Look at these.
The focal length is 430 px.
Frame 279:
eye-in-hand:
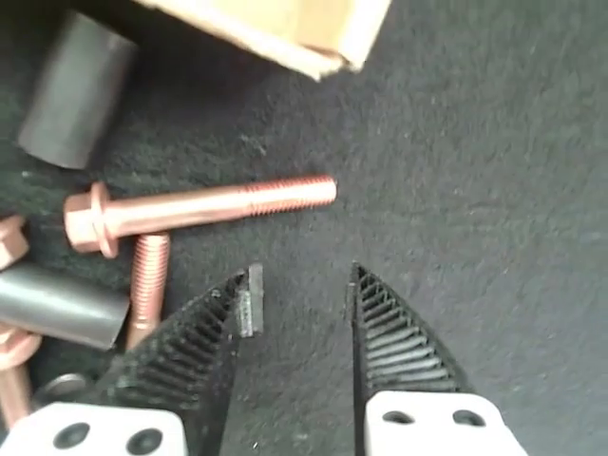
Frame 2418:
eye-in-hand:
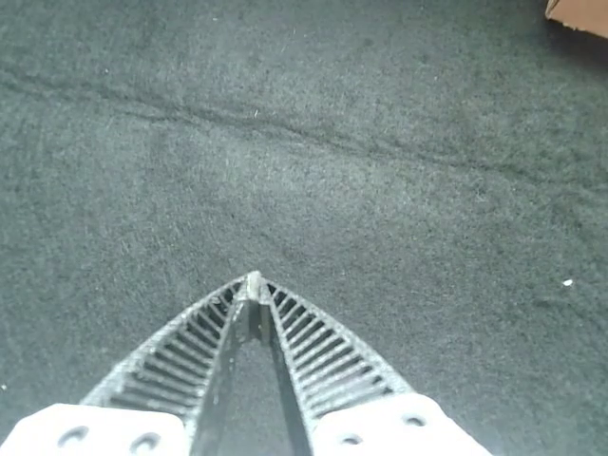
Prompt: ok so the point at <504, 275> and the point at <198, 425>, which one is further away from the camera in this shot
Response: the point at <504, 275>

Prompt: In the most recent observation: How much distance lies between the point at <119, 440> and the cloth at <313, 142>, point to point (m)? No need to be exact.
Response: 0.13 m

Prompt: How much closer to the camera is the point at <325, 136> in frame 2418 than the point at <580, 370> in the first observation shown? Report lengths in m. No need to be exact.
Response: 0.03 m

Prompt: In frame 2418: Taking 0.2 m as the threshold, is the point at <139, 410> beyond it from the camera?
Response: no

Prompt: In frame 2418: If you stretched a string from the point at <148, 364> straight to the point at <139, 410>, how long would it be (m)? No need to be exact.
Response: 0.01 m

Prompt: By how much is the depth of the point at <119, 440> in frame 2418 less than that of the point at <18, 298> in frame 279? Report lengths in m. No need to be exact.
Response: 0.05 m

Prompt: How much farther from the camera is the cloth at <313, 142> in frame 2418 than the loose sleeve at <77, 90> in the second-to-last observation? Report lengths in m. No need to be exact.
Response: 0.08 m

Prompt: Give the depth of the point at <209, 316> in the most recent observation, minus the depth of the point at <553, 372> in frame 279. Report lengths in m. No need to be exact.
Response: -0.10 m

